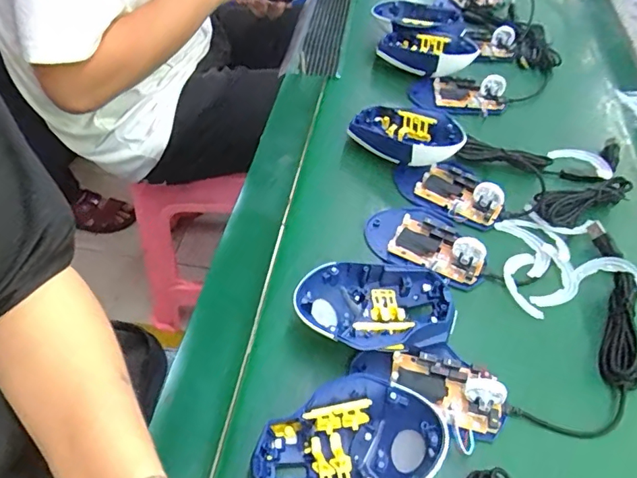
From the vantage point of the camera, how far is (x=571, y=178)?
0.503 meters

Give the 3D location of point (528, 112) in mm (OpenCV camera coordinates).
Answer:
(249, -149, 585)

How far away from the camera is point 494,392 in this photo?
13.10 inches

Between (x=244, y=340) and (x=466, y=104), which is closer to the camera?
(x=244, y=340)

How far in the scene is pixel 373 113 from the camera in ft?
1.740

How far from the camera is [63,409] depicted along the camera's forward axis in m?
0.248

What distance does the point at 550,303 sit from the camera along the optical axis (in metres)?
0.409

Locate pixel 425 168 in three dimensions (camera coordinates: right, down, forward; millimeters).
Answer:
(107, -70, 492)

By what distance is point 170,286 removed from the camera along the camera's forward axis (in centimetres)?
105.6

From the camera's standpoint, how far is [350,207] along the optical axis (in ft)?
1.568

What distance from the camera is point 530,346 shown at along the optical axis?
0.404 metres

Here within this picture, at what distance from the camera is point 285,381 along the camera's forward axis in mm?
370

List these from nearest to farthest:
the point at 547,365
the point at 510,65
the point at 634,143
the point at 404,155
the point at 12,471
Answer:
the point at 12,471 → the point at 547,365 → the point at 404,155 → the point at 634,143 → the point at 510,65

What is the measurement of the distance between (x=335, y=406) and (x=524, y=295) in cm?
19.8

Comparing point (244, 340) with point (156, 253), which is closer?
point (244, 340)

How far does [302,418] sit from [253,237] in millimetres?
182

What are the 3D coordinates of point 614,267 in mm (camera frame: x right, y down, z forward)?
(255, 24, 425)

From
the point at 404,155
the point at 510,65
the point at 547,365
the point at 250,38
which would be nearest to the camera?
the point at 547,365

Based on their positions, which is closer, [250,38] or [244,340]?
[244,340]

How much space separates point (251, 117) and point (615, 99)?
48.9 centimetres

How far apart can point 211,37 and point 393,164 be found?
50.5cm

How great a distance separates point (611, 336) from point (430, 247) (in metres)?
0.156
